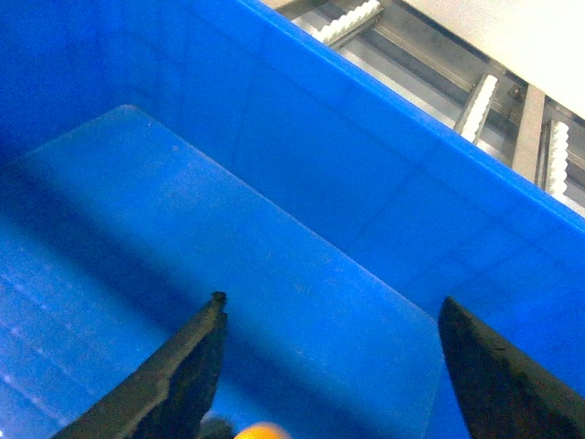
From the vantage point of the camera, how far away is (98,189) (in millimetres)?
310

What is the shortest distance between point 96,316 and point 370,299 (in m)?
0.22

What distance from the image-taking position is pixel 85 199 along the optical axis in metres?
0.30

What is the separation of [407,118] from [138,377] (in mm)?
217

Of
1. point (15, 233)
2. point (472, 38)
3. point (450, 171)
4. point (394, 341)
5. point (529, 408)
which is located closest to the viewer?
point (529, 408)

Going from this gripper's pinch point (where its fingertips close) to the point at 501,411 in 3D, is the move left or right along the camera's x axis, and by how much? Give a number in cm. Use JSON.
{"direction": "right", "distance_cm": 3.3}

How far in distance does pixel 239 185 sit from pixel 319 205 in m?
0.08

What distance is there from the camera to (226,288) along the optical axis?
30.2 cm

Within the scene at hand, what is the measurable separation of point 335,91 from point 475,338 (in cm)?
20.1

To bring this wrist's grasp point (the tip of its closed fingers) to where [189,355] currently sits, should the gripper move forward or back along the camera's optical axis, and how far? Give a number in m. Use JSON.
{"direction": "back", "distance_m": 0.026}

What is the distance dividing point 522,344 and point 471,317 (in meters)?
0.20

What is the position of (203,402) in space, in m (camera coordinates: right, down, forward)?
(-0.022, 0.041, 0.086)

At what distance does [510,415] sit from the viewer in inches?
2.85

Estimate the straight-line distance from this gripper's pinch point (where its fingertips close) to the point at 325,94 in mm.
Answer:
189

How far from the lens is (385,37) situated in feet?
2.58

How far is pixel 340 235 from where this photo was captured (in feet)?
1.11

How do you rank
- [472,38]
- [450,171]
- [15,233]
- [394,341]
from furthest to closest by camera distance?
[472,38]
[394,341]
[15,233]
[450,171]

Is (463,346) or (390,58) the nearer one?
(463,346)

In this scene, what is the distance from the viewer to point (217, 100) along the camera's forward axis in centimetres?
30.5

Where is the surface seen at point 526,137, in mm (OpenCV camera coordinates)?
(388, -154, 616)

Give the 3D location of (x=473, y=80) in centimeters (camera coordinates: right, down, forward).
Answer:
(37.5, -31.6, 77.9)

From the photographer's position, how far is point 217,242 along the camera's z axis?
32.0 cm

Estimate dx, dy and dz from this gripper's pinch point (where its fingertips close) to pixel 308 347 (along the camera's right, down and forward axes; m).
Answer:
(0.000, 0.075, 0.197)

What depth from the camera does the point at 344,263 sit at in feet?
1.13

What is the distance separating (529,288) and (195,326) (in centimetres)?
26.7

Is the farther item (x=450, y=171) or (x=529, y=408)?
(x=450, y=171)

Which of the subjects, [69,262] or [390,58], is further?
[390,58]
